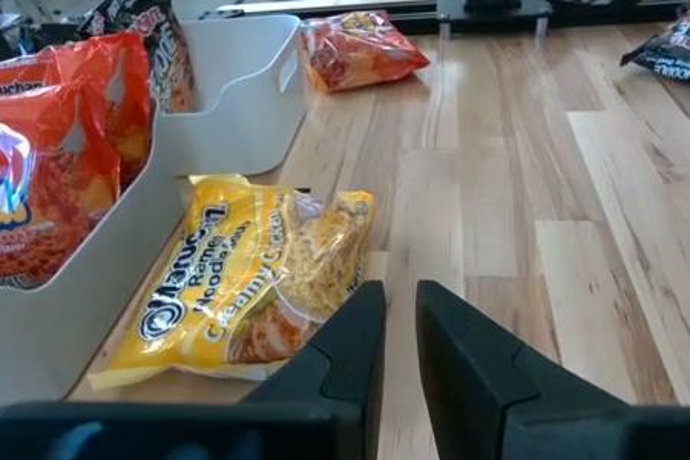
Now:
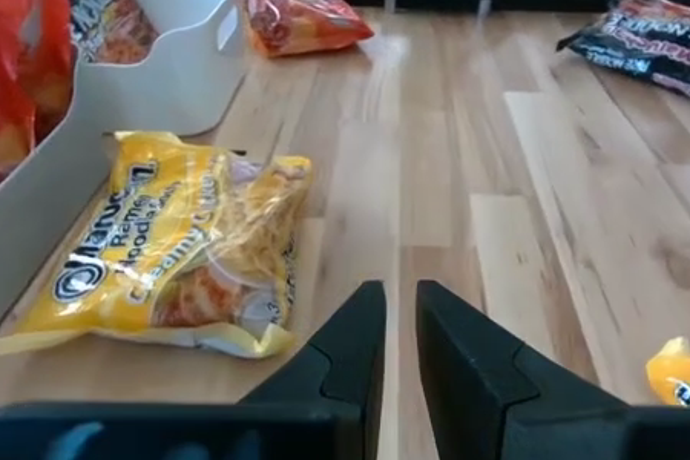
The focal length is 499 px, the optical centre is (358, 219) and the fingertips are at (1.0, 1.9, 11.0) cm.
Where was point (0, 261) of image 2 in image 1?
[92, 302]
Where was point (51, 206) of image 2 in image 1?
[135, 248]
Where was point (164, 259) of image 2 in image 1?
[237, 298]
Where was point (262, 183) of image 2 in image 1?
[327, 220]
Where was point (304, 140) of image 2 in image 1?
[365, 173]
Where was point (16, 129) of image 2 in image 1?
[104, 179]
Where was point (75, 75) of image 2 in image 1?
[154, 126]
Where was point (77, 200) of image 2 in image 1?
[157, 242]
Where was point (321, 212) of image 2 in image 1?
[384, 245]
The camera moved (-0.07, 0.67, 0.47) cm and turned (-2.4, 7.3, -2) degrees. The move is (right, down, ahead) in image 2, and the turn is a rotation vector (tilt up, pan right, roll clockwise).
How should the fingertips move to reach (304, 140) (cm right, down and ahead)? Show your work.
In image 1: (365, 173)
Lens distortion: small, but the point shifts too little to triangulate reliably
Depth by eye ≈ 36.2 cm
Right of the camera = (x - centre x) * depth / focal length = (304 - 358) * 36.2 / 499 = -3.9 cm
Down from the camera = (y - centre y) * depth / focal length = (140 - 219) * 36.2 / 499 = -5.7 cm
From the fingertips = (right, down, depth) - fingertips = (-3.9, -5.7, 36.2) - (1.0, 1.9, 11.0) = (-4.9, -7.6, 25.2) cm
Between the fingers? no
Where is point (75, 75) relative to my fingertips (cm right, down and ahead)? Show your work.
In image 1: (154, 126)
Lens distortion: small
Without the rotation = (154, 126) rotated by (2.4, -7.3, 2) degrees = (77, 89)
Disparity in y = 89 - 75 = 14 px
Pixels from centre = 89 - 219 = -130 px
Depth = (focal length * move down - pixels from centre * move ahead) / disparity = (499 * 0.67 - (-130) * 0.47) / 14 = (334.33 - (-61.1)) / 14 = 395.43 / 14 = 28.2 cm
Right of the camera ≈ -16.2 cm
Down from the camera ≈ -8.2 cm
From the fingertips = (right, down, depth) - fingertips = (-16.2, -8.2, 28.2) - (1.0, 1.9, 11.0) = (-17.2, -10.1, 17.2) cm
Between the fingers? no
